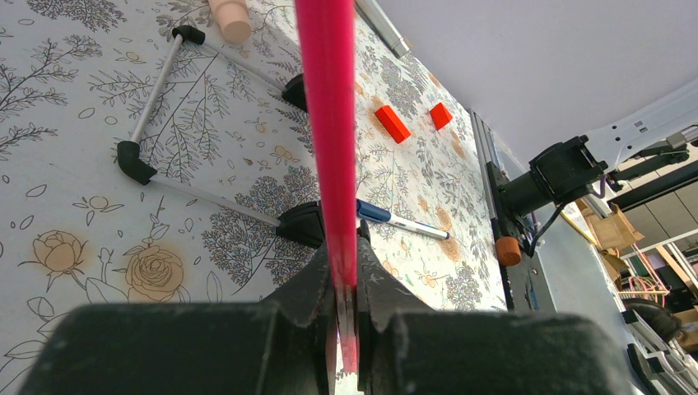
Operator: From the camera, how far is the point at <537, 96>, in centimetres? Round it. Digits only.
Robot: 80
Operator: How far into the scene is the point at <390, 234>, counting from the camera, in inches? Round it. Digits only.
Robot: 13
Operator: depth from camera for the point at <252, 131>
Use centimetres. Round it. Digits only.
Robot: 28
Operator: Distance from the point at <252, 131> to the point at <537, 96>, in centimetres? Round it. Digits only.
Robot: 75
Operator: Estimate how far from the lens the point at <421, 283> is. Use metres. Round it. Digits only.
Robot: 0.32
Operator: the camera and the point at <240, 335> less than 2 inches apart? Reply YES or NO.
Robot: YES.
